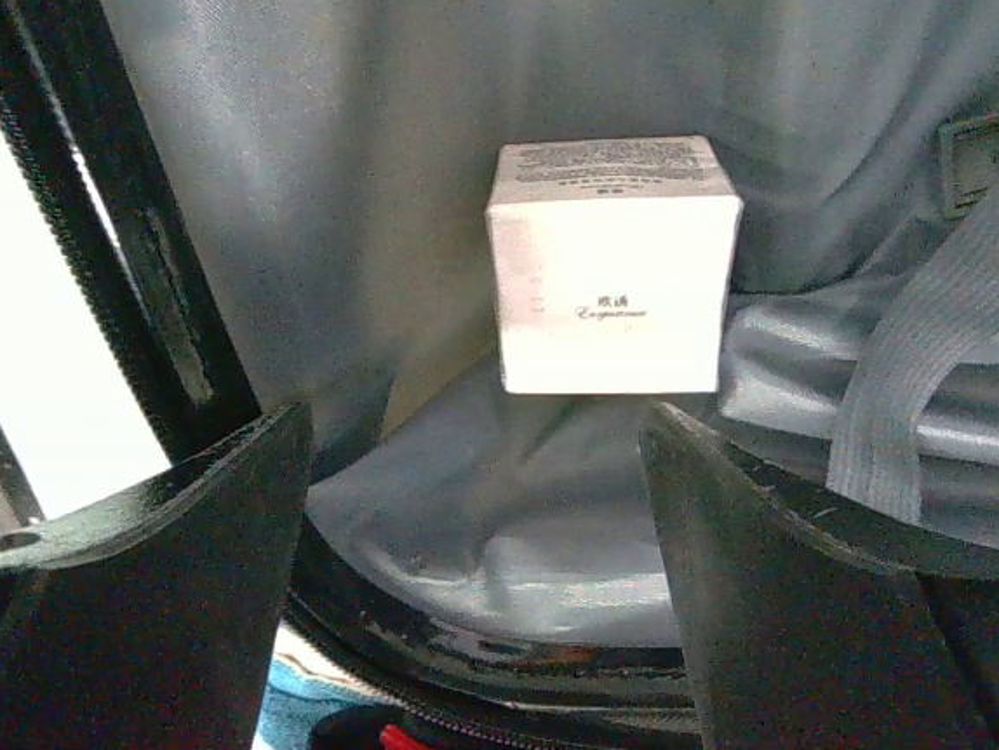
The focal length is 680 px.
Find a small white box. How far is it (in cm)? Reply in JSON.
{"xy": [611, 263], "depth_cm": 15.4}
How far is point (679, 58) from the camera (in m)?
0.175
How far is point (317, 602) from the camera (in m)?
0.156
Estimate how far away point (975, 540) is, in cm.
16.4
